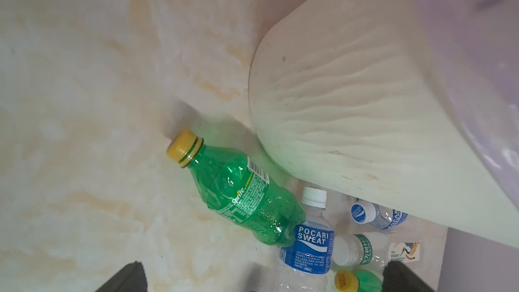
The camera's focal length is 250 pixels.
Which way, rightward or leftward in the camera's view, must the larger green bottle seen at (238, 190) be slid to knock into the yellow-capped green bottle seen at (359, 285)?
Rightward

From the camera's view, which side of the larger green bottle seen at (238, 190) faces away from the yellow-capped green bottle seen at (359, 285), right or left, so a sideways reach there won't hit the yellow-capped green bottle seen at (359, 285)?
Left

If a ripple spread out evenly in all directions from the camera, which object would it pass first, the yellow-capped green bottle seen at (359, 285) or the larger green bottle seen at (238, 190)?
The larger green bottle

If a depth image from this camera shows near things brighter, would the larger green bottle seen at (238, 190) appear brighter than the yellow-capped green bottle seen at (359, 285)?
Yes

